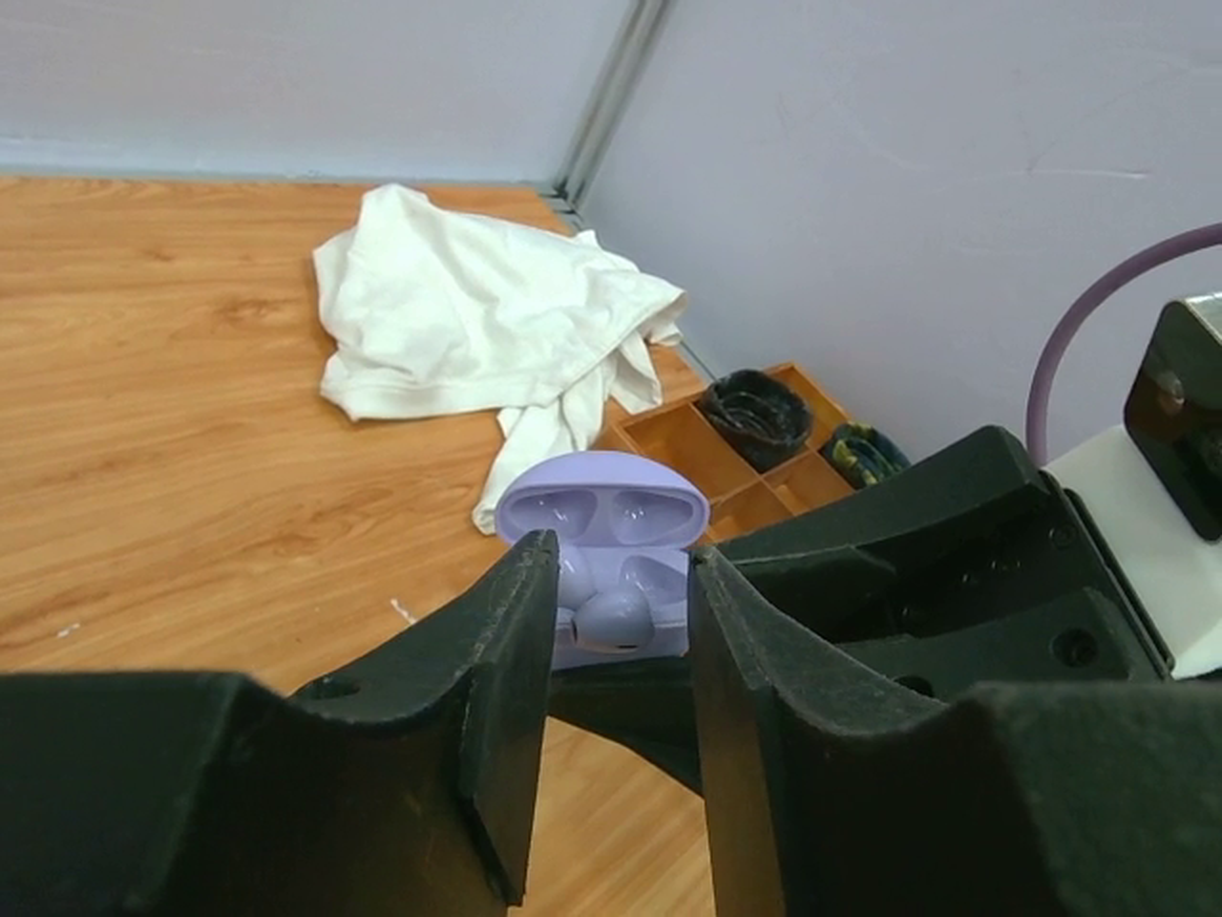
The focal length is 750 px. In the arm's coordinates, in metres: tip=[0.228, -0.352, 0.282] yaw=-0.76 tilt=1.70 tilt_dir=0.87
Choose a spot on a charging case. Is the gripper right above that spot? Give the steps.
Charging case: at (617, 507)
Spot straight below the gripper: (599, 585)
Error right in the image ~ 0.000 m
Error up in the image ~ 0.016 m
Image right, in the arm's axes = (cos(yaw), sin(yaw)) = (cos(-0.76), sin(-0.76)) = (0.725, -0.689)
Image up, in the arm's axes = (-sin(yaw), cos(yaw)) = (0.689, 0.725)
Move = error right * image right + error up * image up = 0.000 * (0.725, -0.689) + 0.016 * (0.689, 0.725) = (0.011, 0.012) m
New position = tip + move = (0.228, -0.352) + (0.011, 0.012) = (0.239, -0.340) m
Distance to move = sqrt(0.011**2 + 0.012**2) = 0.016 m
Lined up (within 0.02 m)? 0.016 < 0.02, so yes
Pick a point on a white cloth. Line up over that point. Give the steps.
White cloth: at (455, 314)
Spot straight below the gripper: (599, 585)
Error right in the image ~ -0.047 m
Error up in the image ~ 0.392 m
Image right, in the arm's axes = (cos(yaw), sin(yaw)) = (cos(-0.76), sin(-0.76)) = (0.725, -0.689)
Image up, in the arm's axes = (-sin(yaw), cos(yaw)) = (0.689, 0.725)
Move = error right * image right + error up * image up = -0.047 * (0.725, -0.689) + 0.392 * (0.689, 0.725) = (0.236, 0.317) m
New position = tip + move = (0.228, -0.352) + (0.236, 0.317) = (0.464, -0.035) m
Distance to move = sqrt(0.236**2 + 0.317**2) = 0.395 m
Lined up before moving (within 0.02 m)? 0.395 >= 0.02, so no
